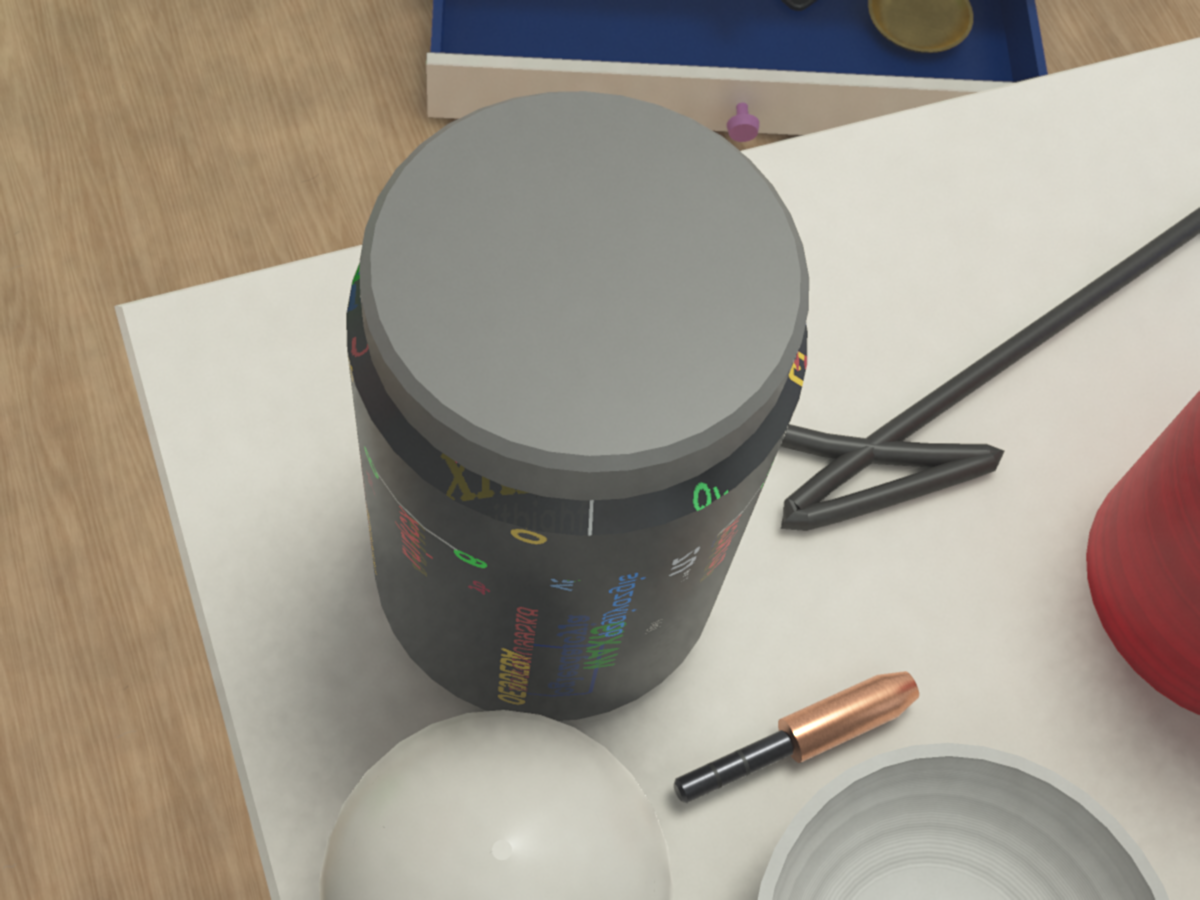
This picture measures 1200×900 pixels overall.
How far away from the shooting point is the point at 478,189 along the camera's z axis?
27.3 cm

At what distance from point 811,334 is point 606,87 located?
0.894 meters

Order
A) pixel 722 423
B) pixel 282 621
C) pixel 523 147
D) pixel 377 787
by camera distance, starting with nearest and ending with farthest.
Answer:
1. pixel 722 423
2. pixel 523 147
3. pixel 377 787
4. pixel 282 621

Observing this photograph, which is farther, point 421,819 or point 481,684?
point 481,684

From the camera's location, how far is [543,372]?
257 mm

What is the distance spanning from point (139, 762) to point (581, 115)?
2.884 ft

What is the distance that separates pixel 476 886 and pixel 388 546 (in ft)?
0.241

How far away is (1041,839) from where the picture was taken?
1.156ft

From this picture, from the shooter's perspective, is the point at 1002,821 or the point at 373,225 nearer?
the point at 373,225

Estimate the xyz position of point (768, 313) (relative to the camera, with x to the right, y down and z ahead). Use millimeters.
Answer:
(29, -23, 266)

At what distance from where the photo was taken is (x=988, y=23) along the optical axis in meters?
1.408

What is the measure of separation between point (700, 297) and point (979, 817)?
15.9cm

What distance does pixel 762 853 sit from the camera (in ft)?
1.181

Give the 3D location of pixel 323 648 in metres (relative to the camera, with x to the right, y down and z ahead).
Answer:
(-0.067, 0.048, 0.373)

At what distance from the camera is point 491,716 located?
12.35 inches

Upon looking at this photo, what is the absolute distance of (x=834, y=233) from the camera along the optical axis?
1.447 feet

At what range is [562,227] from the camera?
270 millimetres
